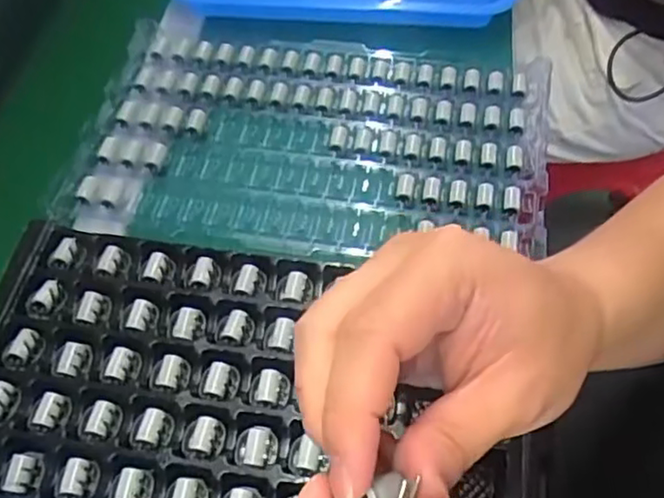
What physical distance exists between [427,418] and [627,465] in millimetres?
190

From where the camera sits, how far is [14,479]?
356 mm

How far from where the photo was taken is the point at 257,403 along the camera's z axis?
15.09 inches

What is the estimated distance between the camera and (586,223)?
1.123 metres

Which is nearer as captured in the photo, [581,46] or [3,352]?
[3,352]

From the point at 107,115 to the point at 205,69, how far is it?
0.094 meters

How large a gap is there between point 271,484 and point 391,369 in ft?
0.658

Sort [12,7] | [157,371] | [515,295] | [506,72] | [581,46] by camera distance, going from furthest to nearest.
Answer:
[12,7]
[581,46]
[506,72]
[157,371]
[515,295]

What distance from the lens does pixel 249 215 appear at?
1.597 ft

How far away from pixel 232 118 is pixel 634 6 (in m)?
0.564

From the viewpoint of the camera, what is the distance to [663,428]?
33.2 cm

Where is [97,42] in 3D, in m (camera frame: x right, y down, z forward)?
(-0.502, -0.432, 1.447)

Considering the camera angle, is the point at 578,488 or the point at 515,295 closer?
the point at 515,295

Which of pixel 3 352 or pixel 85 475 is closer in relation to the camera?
pixel 85 475

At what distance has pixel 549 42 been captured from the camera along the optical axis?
0.902 metres

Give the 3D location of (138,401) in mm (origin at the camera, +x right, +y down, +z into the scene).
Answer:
(-117, 94, 382)

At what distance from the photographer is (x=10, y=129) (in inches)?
61.53

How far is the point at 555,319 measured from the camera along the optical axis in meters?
0.217

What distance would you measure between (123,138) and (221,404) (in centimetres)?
25.9

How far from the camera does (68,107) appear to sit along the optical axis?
1.527m

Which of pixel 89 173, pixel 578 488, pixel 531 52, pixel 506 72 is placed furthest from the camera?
pixel 531 52

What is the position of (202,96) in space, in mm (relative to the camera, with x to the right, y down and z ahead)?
(-109, -124, 561)

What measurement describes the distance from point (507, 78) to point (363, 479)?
47.0 cm
